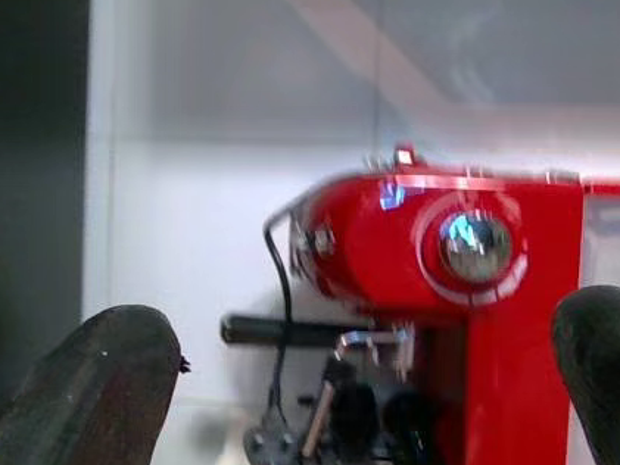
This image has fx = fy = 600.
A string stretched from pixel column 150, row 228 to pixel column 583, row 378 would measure 54.8 centimetres.
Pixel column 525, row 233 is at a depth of 38.0 centimetres.
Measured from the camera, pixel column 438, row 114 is 58.9 centimetres away.
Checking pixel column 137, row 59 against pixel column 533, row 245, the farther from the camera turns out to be pixel column 137, row 59.
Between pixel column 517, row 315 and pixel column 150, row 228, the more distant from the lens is pixel column 150, row 228.
